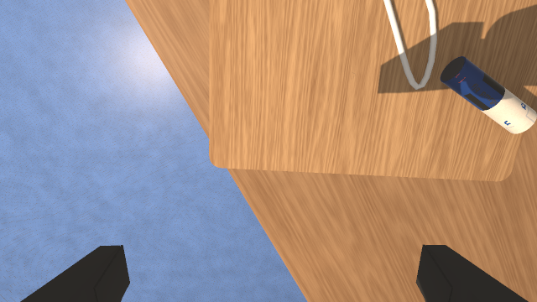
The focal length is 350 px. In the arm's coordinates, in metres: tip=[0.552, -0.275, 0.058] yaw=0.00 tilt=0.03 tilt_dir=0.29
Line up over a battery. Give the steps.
Battery: at (487, 96)
Going straight down, the gripper lands at: (266, 132)
Offset right in the picture ~ 0.151 m
Offset up in the picture ~ 0.030 m
Picture right, in the arm's axes = (cos(yaw), sin(yaw)) = (cos(0.00), sin(0.00)) = (1.000, 0.000)
Picture up, in the arm's axes = (-sin(yaw), cos(yaw)) = (0.000, 1.000)
Move = offset right * picture right + offset up * picture up = 0.151 * (1.000, 0.000) + 0.030 * (0.000, 1.000) = (0.151, 0.030) m
Target = tip + move = (0.552, -0.275) + (0.151, 0.030) = (0.703, -0.245) m
Length of the move = sqrt(0.151**2 + 0.030**2) = 0.154 m
Lined up before moving (within 0.02 m)? 0.154 >= 0.02, so no
